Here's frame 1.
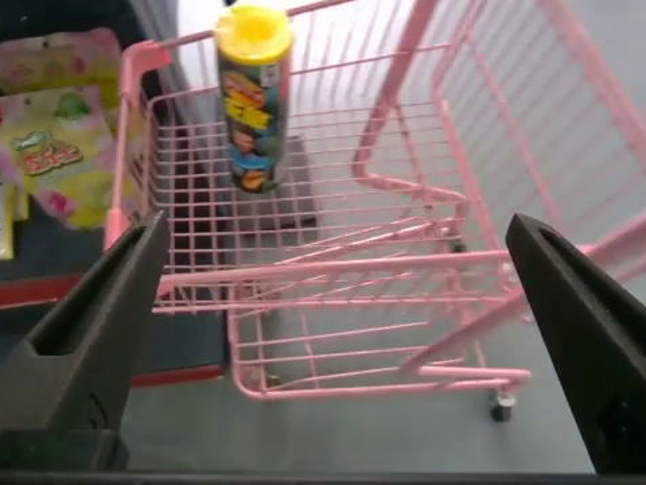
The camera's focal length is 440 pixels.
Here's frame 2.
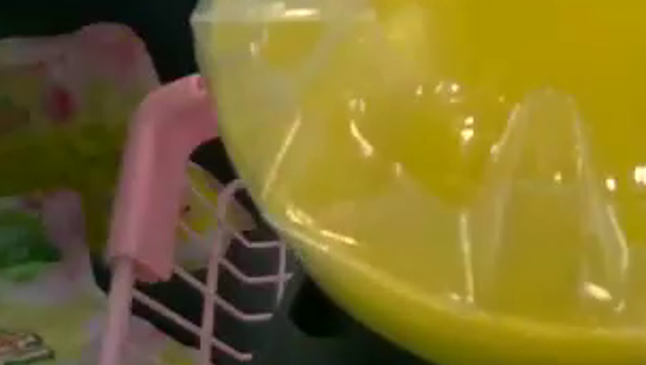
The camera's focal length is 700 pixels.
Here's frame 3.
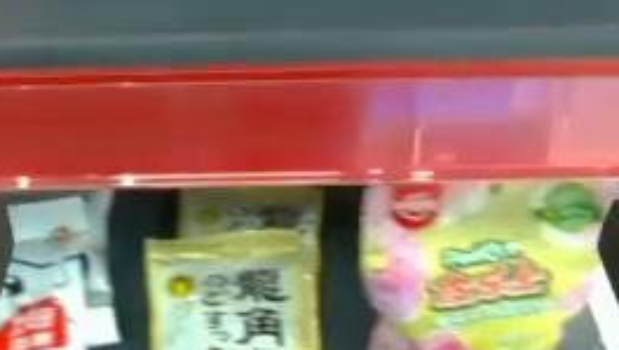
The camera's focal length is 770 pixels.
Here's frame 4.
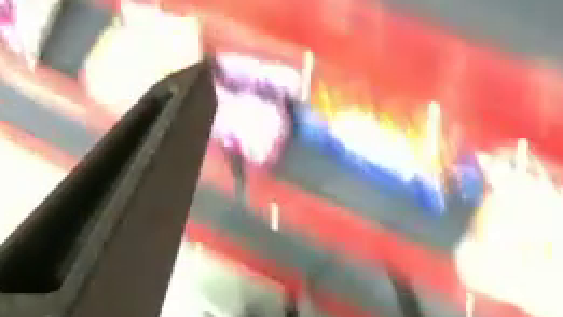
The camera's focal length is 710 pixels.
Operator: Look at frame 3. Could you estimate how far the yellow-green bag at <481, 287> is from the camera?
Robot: 0.531 m
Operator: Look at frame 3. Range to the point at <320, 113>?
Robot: 0.246 m
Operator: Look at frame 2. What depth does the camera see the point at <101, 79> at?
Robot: 0.399 m
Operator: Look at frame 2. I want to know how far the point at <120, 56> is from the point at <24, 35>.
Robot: 0.057 m
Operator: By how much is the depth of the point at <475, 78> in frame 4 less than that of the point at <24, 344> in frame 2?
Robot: 0.124 m
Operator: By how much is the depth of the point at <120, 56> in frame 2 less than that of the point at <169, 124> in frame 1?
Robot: 0.209 m
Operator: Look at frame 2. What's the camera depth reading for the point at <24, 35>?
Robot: 0.408 m
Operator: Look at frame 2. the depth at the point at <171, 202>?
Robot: 0.309 m
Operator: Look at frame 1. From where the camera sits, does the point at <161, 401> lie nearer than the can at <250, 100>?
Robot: no
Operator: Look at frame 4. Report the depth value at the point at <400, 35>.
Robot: 0.260 m
